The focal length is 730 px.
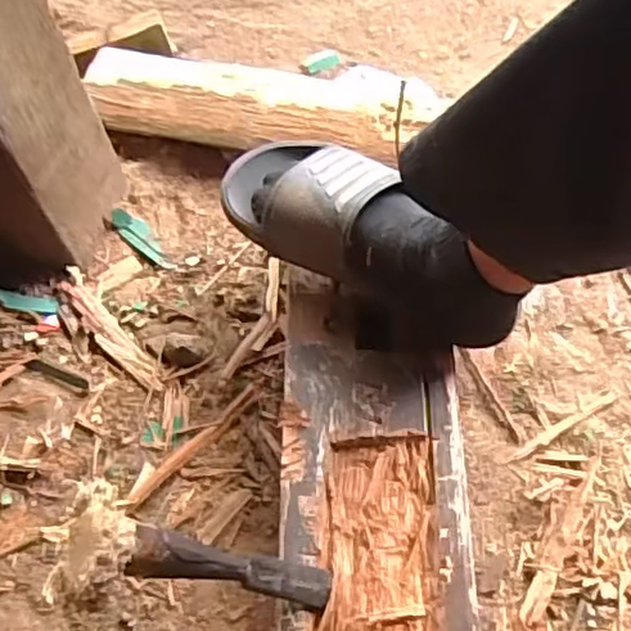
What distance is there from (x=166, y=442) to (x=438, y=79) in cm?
51.3

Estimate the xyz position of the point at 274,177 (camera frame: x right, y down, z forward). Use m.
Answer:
(-0.034, -0.113, 0.604)

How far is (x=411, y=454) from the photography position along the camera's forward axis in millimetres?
554

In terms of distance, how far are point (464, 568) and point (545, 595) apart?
0.083 meters

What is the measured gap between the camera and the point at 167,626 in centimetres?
55.0

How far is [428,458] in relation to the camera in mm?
554

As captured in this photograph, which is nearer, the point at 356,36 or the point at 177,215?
the point at 177,215

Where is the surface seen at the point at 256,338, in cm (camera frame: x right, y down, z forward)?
(-5.4, 2.1, 67.4)

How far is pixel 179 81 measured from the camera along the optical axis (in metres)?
0.778

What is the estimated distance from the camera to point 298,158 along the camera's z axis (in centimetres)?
62.3

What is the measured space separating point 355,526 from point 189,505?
0.146 meters

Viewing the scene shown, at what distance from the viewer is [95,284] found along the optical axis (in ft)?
2.370

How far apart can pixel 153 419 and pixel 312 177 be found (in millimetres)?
252

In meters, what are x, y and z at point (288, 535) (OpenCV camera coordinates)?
(-0.019, 0.156, 0.516)

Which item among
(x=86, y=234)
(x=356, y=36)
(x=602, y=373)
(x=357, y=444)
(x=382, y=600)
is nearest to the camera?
(x=382, y=600)

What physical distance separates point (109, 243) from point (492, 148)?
1.589ft

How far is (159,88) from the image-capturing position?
779mm

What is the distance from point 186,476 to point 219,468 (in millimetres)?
27

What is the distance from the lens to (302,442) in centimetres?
55.2

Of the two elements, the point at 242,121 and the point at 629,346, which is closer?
the point at 629,346

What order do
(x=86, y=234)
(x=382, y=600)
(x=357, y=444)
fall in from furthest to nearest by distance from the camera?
1. (x=86, y=234)
2. (x=357, y=444)
3. (x=382, y=600)

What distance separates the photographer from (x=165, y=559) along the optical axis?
0.414 meters
